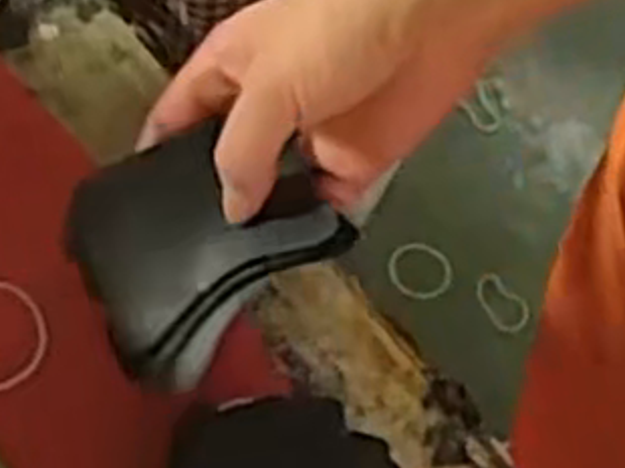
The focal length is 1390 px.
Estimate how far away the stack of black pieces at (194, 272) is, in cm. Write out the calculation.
Edges: (101, 311), (311, 164)
True size ≈ 9.0 cm
Apparent size = √((311 − 101)² + (311 − 164)²) = 256 px
Distance from the camera = focal length × true size ÷ apparent size = 1390 × 9.0 ÷ 256 = 48.9 cm
